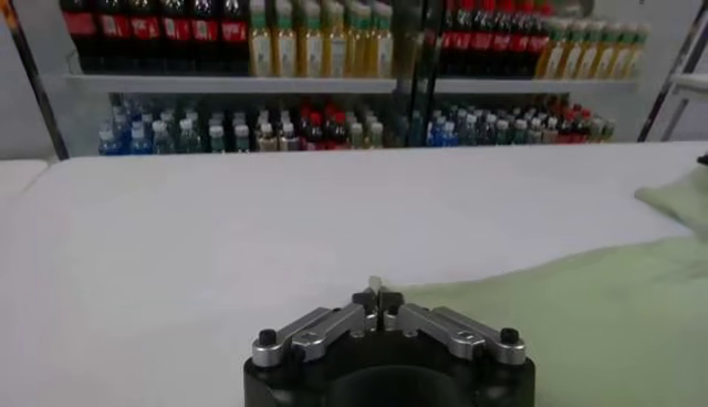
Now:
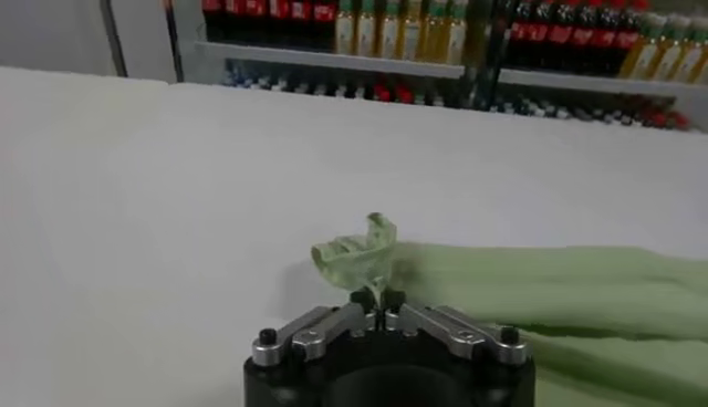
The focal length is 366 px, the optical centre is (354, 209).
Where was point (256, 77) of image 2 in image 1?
[156, 111]
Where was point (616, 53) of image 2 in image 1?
[531, 56]
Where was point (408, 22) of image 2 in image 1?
[333, 37]
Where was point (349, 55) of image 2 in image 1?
[269, 78]
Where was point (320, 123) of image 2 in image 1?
[309, 199]
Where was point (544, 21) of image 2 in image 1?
[467, 29]
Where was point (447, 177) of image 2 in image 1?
[516, 261]
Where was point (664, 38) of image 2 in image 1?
[565, 40]
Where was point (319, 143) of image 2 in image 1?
[326, 236]
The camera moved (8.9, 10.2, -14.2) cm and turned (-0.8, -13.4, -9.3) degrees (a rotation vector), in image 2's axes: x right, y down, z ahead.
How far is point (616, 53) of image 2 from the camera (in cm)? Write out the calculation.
Same point in image 1: (531, 56)
Lens distortion: small
Without the rotation = (531, 56) rotated by (0.8, 13.4, 9.3) degrees = (683, 67)
Parallax in x = 683 - 616 = 67 px
Pixels from centre = 683 - 354 = 329 px
Depth = (focal length * move right - pixels from centre * move ahead) / parallax = (366 * 8.9 - 329 * (-14.2)) / 67 = (3257.4 - (-4671.8)) / 67 = 7929.2 / 67 = 118.3 cm
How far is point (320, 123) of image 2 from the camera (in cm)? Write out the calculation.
Same point in image 1: (309, 199)
Lens distortion: small
Without the rotation = (309, 199) rotated by (0.8, 13.4, 9.3) degrees = (397, 194)
Parallax in x = 397 - 320 = 77 px
Pixels from centre = 397 - 354 = 43 px
Depth = (focal length * move right - pixels from centre * move ahead) / parallax = (366 * 8.9 - 43 * (-14.2)) / 77 = (3257.4 - (-610.6)) / 77 = 3868 / 77 = 50.2 cm
